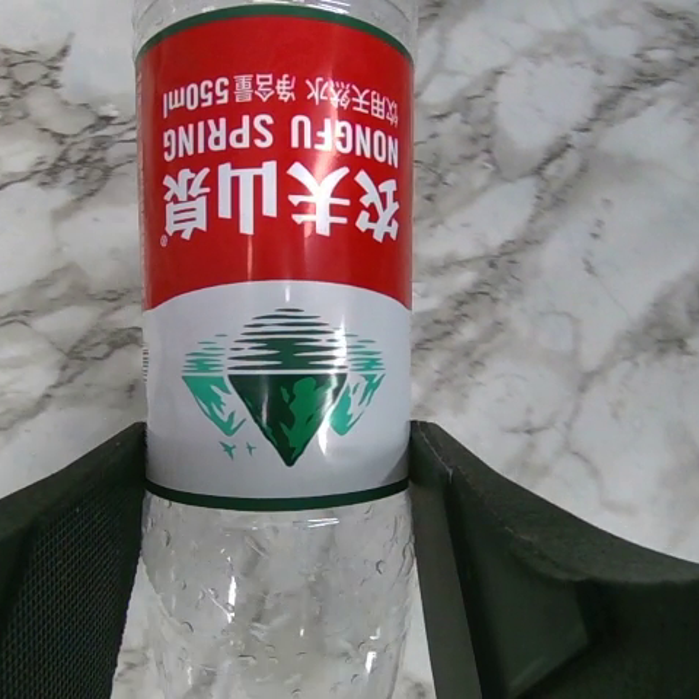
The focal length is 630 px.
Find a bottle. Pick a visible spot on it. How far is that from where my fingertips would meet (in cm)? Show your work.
Where the fingertips would meet: pixel (279, 436), depth ≈ 14.9 cm
Bottle: pixel (271, 79), depth ≈ 11.3 cm
Forward = object depth - fingertip depth = 11.3 - 14.9 = -3.6 cm
Right of the fingertips ≈ 0.0 cm
Down from the fingertips ≈ -6.9 cm
Distance = √(forward² + right² + down²) = √((-3.6)² + 0.0² + (-6.9)²) = 7.8 cm
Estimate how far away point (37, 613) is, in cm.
8.2
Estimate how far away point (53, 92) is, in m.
0.24
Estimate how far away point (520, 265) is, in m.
0.30
